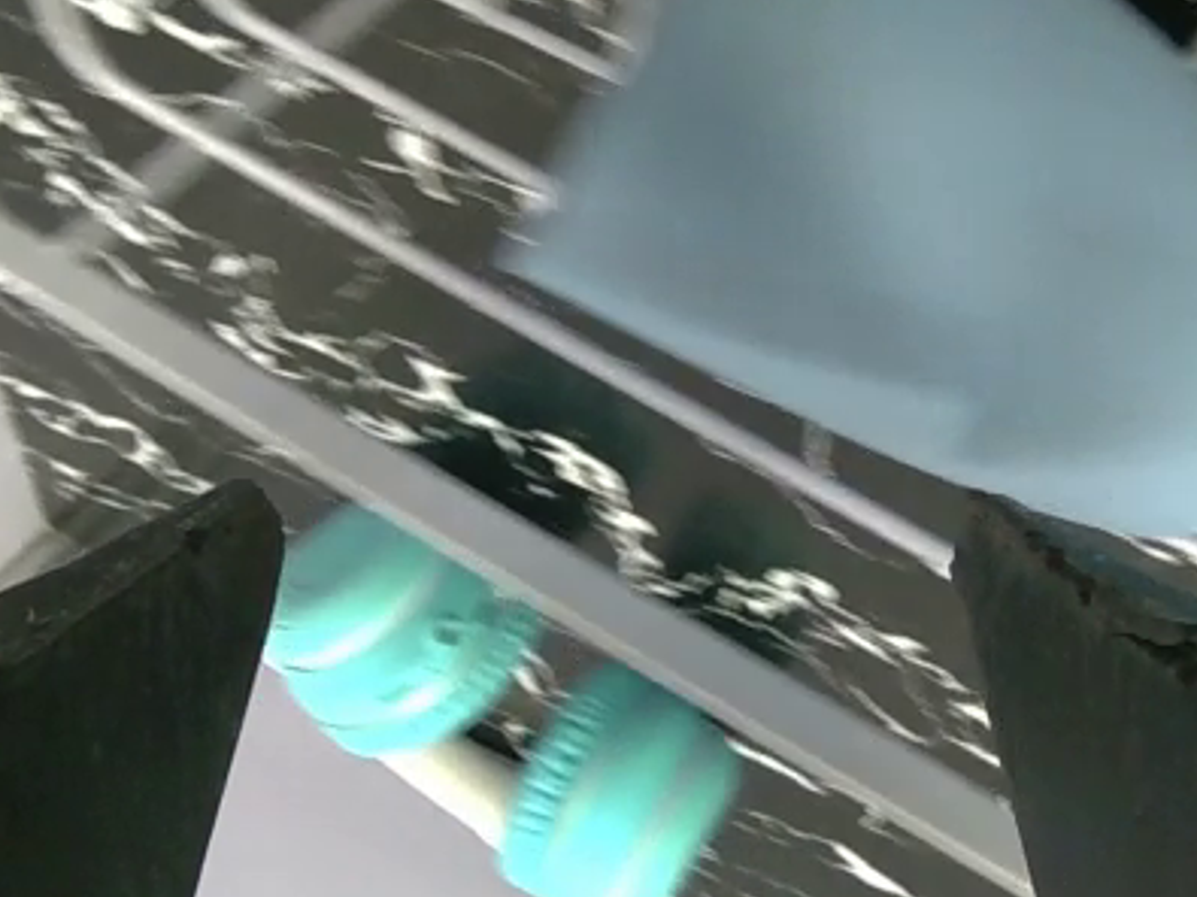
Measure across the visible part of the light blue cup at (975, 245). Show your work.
True size ≈ 6.7 cm
Edges: (861, 440), (1119, 1)
Size in pixels = √((1119 − 861)² + (440 − 1)²) = 509 px
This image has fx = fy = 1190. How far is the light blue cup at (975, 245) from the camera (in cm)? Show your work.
Depth = focal length × true size ÷ size in pixels = 1190 × 6.7 ÷ 509 = 15.7 cm
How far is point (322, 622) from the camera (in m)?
0.337
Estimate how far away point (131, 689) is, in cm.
10.6
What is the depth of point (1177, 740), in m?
0.091
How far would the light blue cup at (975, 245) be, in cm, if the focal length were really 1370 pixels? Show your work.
Depth = focal length × true size ÷ size in pixels = 1370 × 6.7 ÷ 509 = 18.0 cm
